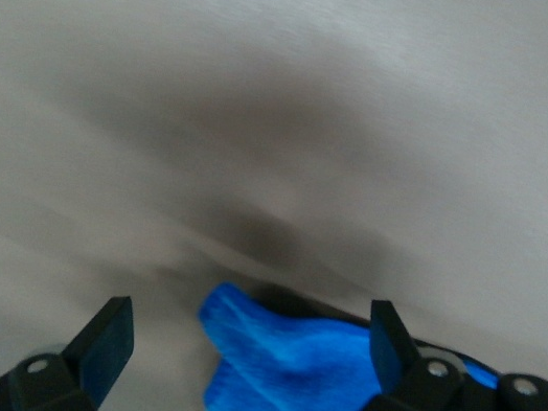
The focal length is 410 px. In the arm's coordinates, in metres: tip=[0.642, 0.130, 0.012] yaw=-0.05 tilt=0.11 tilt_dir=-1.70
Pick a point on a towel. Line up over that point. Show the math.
Towel: at (290, 354)
Where the gripper would land: (256, 301)
Offset right in the image ~ 0.014 m
Offset up in the image ~ -0.023 m
Image right, in the arm's axes = (cos(yaw), sin(yaw)) = (cos(-0.05), sin(-0.05)) = (0.999, -0.050)
Image up, in the arm's axes = (-sin(yaw), cos(yaw)) = (0.050, 0.999)
Move = offset right * image right + offset up * image up = 0.014 * (0.999, -0.050) + (-0.023) * (0.050, 0.999) = (0.013, -0.024) m
Target = tip + move = (0.642, 0.130) + (0.013, -0.024) = (0.655, 0.106) m
Distance to move = sqrt(0.013**2 + (-0.024)**2) = 0.027 m
Lined up before moving (within 0.02 m)? 0.027 >= 0.02, so no
